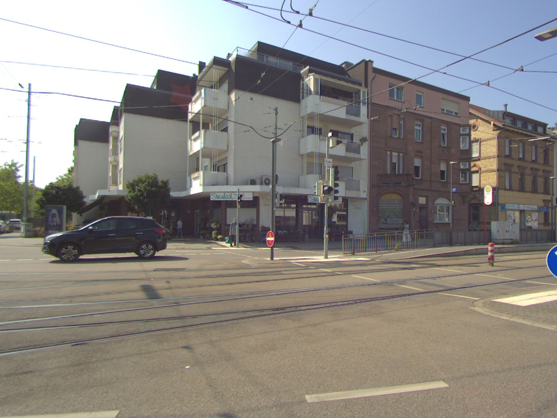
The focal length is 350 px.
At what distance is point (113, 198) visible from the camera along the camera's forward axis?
36137 millimetres

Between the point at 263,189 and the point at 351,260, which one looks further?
the point at 263,189

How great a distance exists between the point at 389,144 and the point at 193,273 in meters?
25.4

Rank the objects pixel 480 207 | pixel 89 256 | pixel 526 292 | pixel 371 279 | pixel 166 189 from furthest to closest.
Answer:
pixel 480 207 > pixel 166 189 > pixel 89 256 > pixel 371 279 > pixel 526 292

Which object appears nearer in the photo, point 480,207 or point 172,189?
point 172,189

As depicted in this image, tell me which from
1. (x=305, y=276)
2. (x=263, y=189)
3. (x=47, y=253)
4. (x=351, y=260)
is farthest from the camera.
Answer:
(x=263, y=189)

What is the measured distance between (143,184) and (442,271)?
20967mm

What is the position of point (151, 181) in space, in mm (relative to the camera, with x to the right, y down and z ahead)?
(-9086, -1874, 25625)

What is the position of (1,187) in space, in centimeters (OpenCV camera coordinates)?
(-3452, -251, 4569)

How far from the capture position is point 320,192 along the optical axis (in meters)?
14.6

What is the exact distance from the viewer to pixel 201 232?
28051mm

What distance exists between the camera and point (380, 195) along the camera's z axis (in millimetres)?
30238

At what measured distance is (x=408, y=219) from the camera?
29306 mm

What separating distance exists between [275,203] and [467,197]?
31064mm

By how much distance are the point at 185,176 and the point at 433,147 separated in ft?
78.6

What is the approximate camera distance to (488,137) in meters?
40.0

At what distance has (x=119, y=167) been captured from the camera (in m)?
30.6

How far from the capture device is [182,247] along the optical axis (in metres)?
15.1

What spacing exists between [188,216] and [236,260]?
20156 millimetres

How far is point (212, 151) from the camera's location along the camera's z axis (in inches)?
958

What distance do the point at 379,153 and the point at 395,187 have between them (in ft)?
10.4

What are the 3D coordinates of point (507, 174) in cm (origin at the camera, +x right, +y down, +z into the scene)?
(2745, -395, 4039)

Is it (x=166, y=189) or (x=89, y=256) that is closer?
(x=89, y=256)
